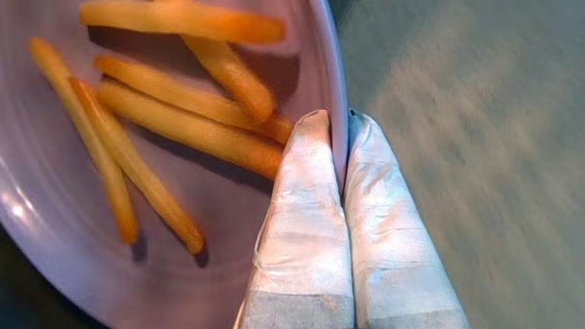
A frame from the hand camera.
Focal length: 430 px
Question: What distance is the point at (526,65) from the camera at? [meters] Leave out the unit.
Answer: 0.177

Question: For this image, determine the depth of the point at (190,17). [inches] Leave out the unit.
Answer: 5.5

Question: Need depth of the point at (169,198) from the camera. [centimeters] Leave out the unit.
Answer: 17.8

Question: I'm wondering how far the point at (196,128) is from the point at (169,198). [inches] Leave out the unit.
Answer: 1.5

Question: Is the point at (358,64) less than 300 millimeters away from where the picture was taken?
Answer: yes

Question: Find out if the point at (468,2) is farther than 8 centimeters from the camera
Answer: yes

